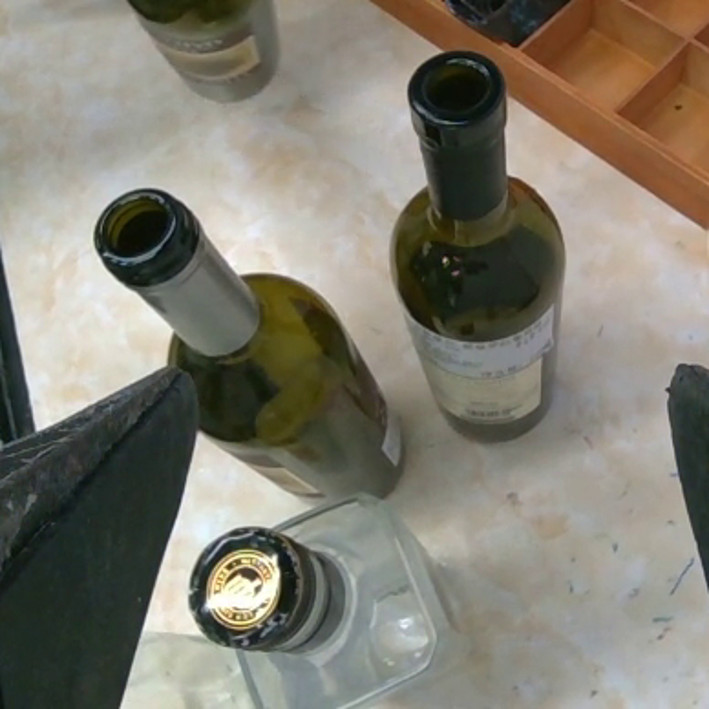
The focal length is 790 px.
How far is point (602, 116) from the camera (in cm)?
52.3
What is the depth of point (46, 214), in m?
0.59
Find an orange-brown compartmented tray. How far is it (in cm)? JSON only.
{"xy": [682, 68], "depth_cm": 55.9}
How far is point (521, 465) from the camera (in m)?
0.47
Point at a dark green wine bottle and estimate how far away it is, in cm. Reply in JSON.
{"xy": [477, 232], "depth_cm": 29.3}
